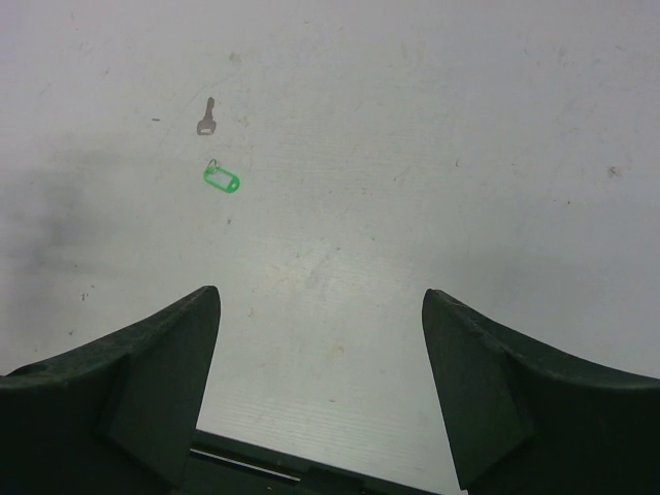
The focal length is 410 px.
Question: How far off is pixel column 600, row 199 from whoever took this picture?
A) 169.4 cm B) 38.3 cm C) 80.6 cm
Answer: B

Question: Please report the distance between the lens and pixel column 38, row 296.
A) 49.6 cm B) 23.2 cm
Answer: A

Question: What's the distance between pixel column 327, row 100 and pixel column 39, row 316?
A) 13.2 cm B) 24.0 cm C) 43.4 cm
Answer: C

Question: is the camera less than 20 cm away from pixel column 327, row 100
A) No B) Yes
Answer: A

